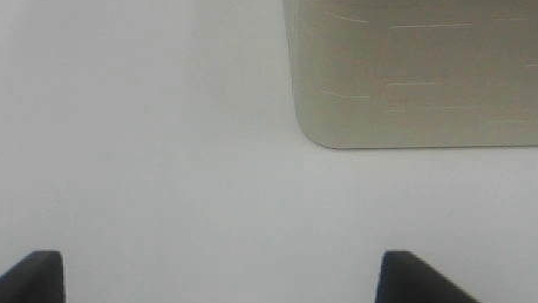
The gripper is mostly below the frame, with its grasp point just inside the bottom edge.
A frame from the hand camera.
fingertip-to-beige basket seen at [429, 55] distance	27.8 cm
